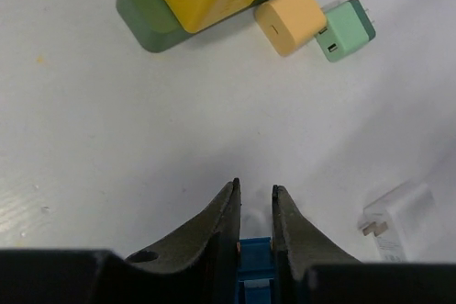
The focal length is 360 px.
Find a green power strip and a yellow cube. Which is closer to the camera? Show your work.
Green power strip: at (156, 28), depth ≈ 22.6 cm
Yellow cube: at (290, 18), depth ≈ 27.9 cm
Depths: 22.6 < 27.9
Closer: green power strip
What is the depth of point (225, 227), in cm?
9.6
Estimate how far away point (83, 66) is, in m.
0.229
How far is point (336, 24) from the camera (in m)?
0.304
